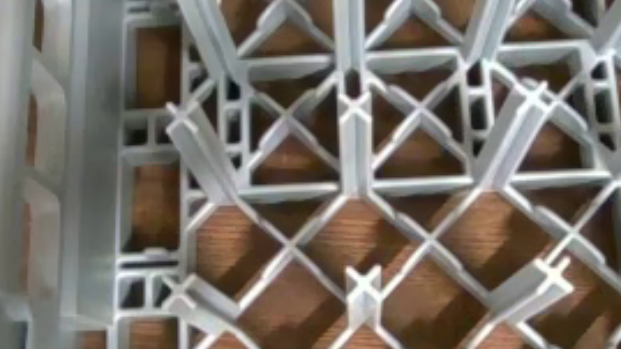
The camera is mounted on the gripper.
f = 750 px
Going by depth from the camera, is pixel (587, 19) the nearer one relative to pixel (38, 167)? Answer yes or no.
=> No.
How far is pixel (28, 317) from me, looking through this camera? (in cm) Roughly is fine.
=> 23 centimetres.
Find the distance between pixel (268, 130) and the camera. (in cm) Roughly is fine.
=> 30 centimetres.
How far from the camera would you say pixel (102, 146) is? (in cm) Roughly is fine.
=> 29 centimetres.
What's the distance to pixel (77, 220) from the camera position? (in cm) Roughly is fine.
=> 26 centimetres.
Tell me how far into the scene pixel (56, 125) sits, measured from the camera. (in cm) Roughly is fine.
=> 26 centimetres.
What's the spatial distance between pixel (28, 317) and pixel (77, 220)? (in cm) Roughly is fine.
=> 5 centimetres.
